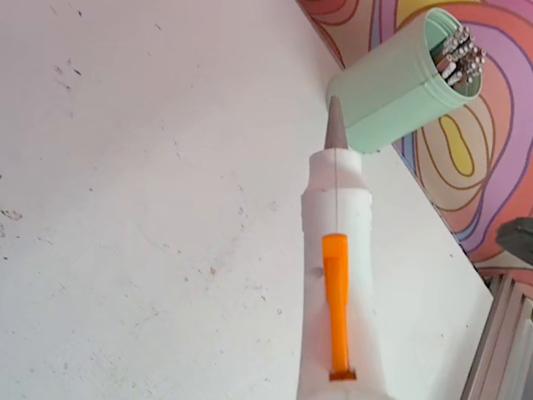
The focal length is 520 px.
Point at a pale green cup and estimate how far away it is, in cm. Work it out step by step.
Pixel: (390, 84)
Edges: (383, 43), (425, 124)
Apparent span = sqrt((425 - 383)^2 + (124 - 43)^2) = 91 px
Physical span ≈ 9.8 cm
Distance = focal length * physical span / apparent span = 520 * 9.8 / 91 = 56.0 cm
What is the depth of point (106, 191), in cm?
42.0
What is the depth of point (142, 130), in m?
0.460
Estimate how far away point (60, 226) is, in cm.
38.7
